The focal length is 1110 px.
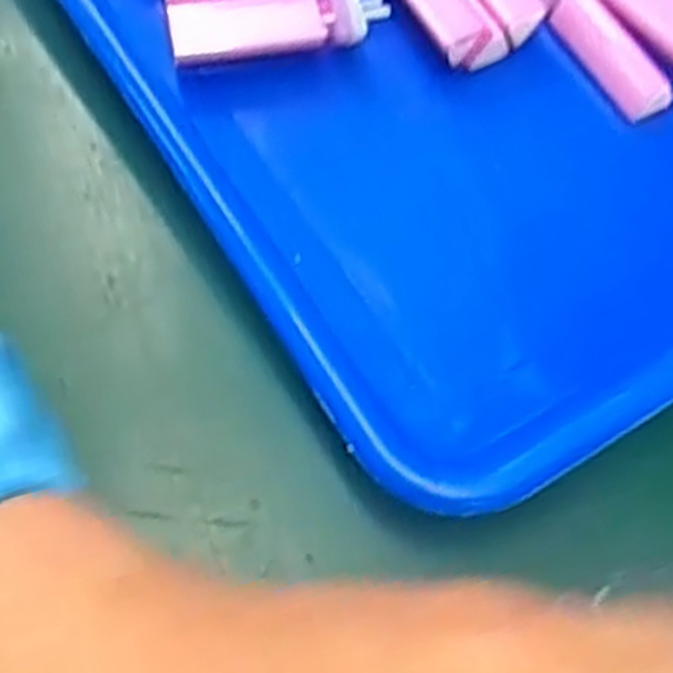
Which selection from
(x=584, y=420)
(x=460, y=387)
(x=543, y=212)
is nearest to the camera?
(x=584, y=420)

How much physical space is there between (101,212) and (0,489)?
0.14 m

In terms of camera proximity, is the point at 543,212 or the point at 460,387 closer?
the point at 460,387

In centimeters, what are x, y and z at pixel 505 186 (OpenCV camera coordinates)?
(5.5, -4.9, 36.5)

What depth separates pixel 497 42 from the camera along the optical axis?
365 millimetres

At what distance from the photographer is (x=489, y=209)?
361mm

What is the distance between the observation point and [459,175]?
36.4 centimetres

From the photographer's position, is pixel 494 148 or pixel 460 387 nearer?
pixel 460 387

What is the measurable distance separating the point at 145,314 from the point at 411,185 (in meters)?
0.10

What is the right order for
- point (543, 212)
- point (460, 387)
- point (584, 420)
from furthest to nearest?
point (543, 212)
point (460, 387)
point (584, 420)

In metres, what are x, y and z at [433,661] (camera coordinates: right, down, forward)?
(0.016, 0.054, 0.183)

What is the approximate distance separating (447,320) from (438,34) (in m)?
0.09

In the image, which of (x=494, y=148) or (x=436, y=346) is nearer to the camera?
(x=436, y=346)

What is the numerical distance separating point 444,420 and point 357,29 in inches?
5.23

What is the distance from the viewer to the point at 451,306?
343mm

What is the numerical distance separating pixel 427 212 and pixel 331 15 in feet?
0.24

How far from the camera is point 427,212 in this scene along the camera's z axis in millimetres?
358

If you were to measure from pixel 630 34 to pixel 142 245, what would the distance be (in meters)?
0.18

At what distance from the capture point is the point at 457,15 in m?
0.36

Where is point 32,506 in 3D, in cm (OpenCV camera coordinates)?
(-6.3, 3.5, 22.5)

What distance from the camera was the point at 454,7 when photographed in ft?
1.17

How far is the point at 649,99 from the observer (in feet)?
1.20

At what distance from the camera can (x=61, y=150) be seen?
355 millimetres
